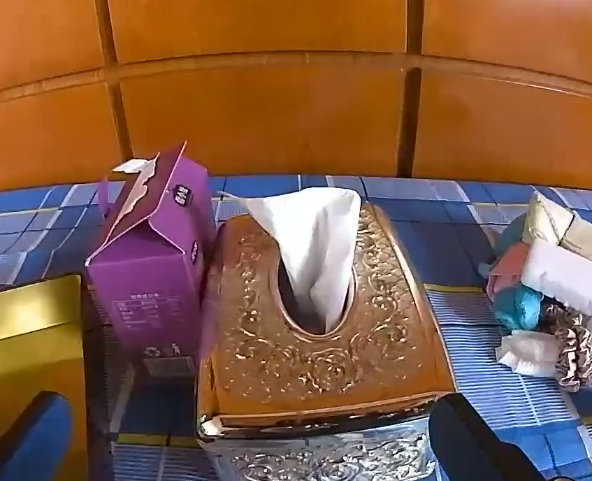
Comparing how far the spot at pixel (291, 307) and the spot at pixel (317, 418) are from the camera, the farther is the spot at pixel (291, 307).
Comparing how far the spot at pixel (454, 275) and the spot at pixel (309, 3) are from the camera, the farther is the spot at pixel (309, 3).
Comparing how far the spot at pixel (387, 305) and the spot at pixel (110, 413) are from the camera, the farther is the spot at pixel (110, 413).
